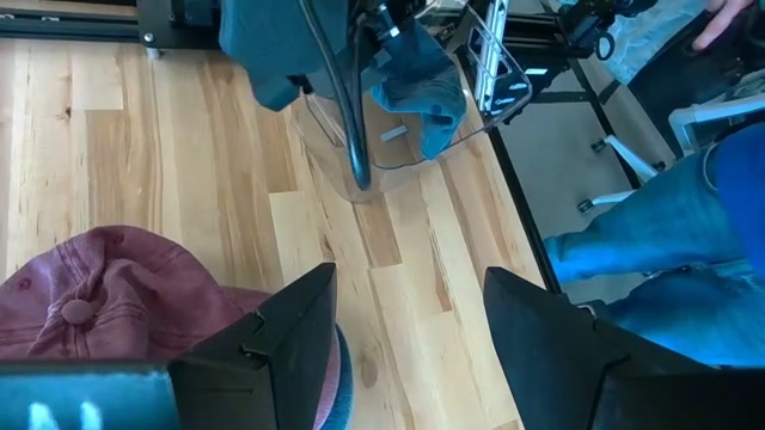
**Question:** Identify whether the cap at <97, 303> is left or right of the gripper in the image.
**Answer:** Left

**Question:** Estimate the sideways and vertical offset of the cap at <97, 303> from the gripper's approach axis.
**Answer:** 205 mm to the left, 88 mm down

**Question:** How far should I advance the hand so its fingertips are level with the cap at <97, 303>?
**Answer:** 126 mm

